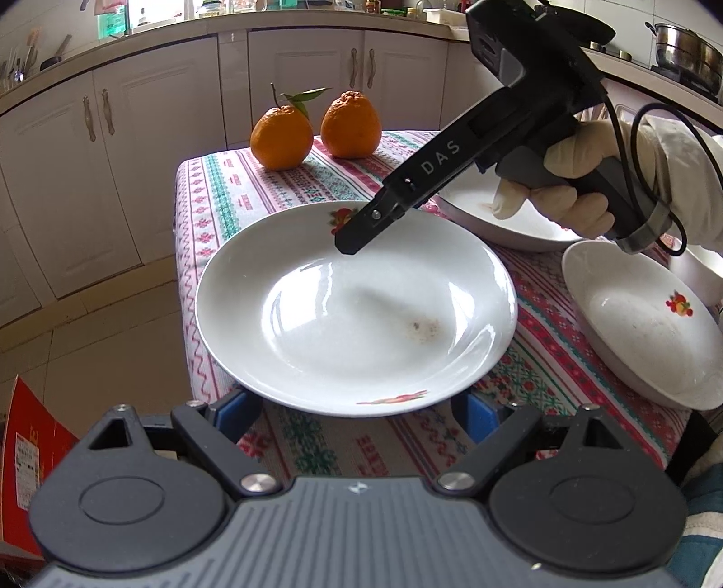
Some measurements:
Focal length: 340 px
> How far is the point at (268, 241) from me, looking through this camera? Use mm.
207 mm
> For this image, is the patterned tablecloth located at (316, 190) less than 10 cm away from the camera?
no
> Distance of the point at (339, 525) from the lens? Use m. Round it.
0.05 m
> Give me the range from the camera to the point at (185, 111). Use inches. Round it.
30 in
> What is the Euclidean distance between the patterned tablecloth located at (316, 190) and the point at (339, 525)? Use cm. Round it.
33 cm
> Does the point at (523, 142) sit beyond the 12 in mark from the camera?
no
